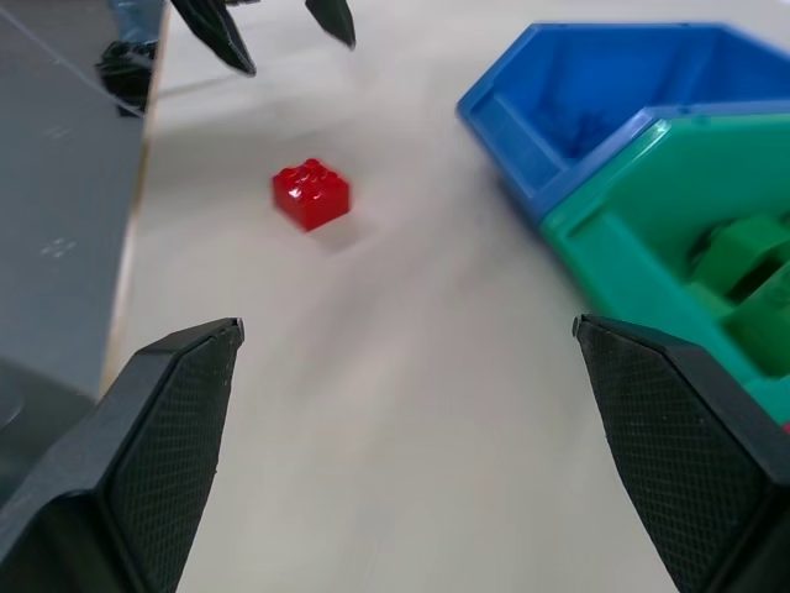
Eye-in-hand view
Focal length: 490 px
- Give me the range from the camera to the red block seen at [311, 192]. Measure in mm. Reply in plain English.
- The red block seen at [311, 192] lies at roughly 257 millimetres from the camera.
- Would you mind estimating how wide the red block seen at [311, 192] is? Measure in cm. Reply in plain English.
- Measured across, the red block seen at [311, 192] comes to 3.8 centimetres.
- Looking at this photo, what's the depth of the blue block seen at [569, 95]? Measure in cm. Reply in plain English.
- The blue block seen at [569, 95] lies at roughly 30.8 centimetres from the camera.
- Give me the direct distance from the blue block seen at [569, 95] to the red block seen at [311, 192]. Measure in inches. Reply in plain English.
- As the crow flies, the blue block seen at [569, 95] to the red block seen at [311, 192] is 7.0 inches.
